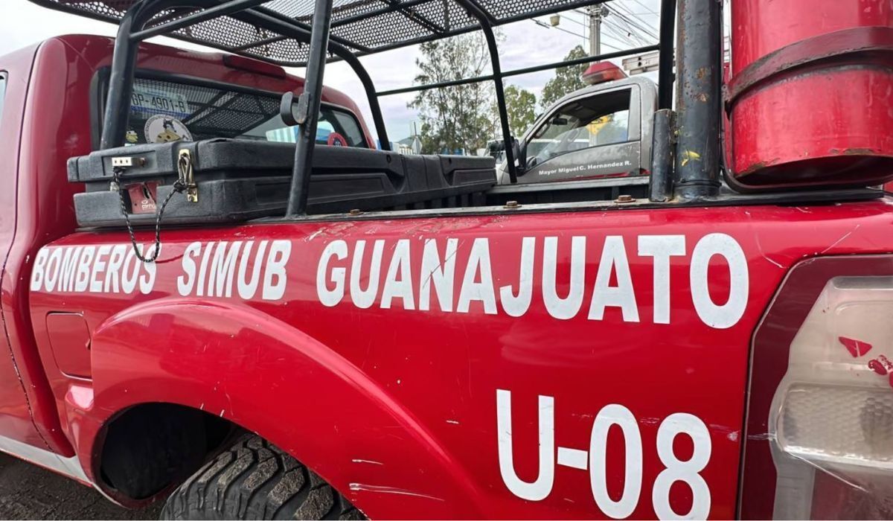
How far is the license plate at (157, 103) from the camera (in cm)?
210.2
